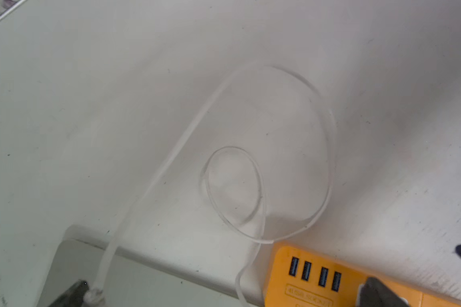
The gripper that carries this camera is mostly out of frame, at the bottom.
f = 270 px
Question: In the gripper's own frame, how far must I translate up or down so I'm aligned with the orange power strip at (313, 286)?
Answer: Down by 8.7cm

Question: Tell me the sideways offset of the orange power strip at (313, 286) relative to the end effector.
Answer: Right by 6.1cm

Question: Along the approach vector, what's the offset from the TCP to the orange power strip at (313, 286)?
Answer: Roughly 6.6cm

